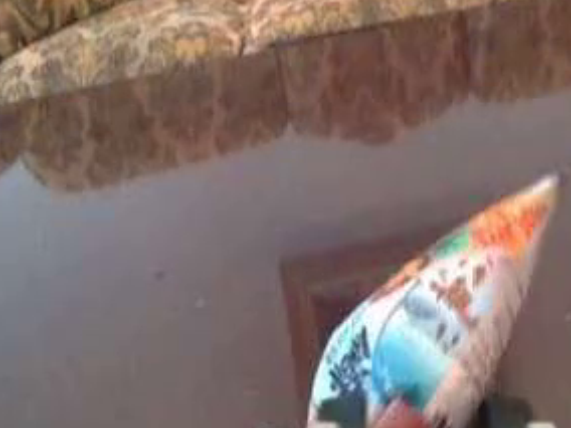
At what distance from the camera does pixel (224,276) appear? 0.378 meters
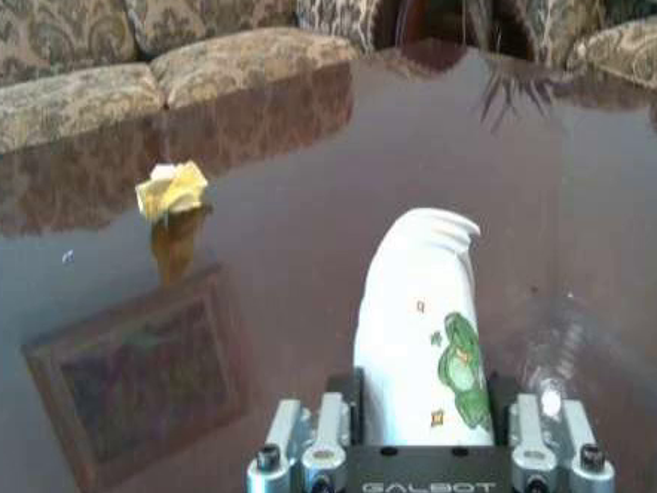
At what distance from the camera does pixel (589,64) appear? 0.989 meters
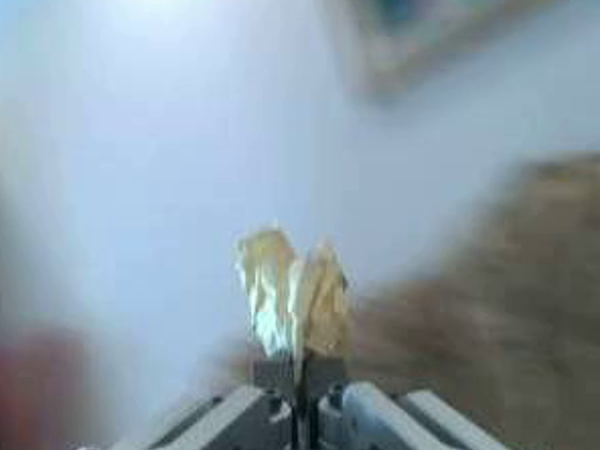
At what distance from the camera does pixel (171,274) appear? 2.308 meters
